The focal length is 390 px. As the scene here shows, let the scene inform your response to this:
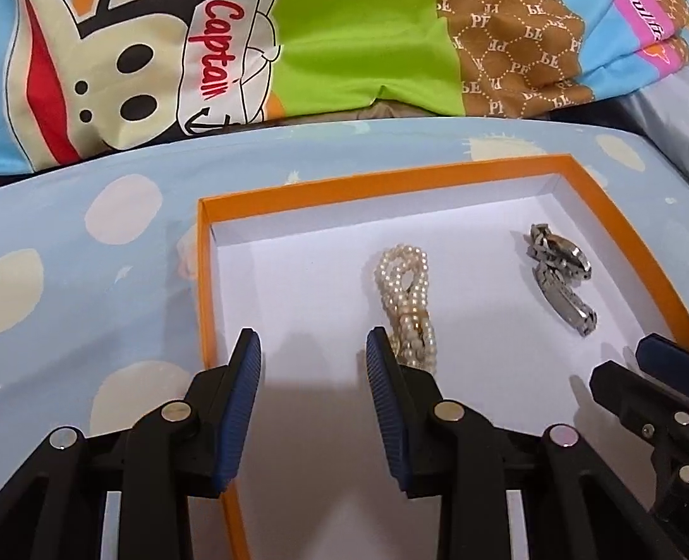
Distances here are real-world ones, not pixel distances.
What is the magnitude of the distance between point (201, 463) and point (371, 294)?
0.110 m

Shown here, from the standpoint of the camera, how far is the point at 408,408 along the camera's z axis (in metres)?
0.085

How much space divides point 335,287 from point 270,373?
47 mm

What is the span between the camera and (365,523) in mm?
114

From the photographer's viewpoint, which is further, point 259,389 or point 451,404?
point 259,389

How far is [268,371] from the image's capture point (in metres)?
0.143

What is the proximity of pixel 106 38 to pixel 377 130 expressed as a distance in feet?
0.634

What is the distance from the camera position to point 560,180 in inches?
8.01

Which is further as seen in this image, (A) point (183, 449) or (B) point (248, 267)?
(B) point (248, 267)

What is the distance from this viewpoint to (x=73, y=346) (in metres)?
0.137

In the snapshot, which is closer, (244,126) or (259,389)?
(259,389)

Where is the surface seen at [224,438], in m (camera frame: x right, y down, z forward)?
(-0.025, 0.035, 0.076)

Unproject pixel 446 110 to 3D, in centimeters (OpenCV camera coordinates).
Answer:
(8.0, -12.6, 26.8)

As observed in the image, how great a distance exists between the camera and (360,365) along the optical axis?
14.8 cm

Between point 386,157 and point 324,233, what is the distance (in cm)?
7.3

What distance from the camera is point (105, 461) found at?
2.61 inches

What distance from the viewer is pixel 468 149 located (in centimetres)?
23.5

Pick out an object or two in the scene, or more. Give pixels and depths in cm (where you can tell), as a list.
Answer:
- bunched pearl necklace (404, 291)
- coiled silver metal bracelet (562, 272)
- pale blue dotted pillow (59, 307): 14.7 cm
- orange-rimmed box (206, 282): 13.6 cm
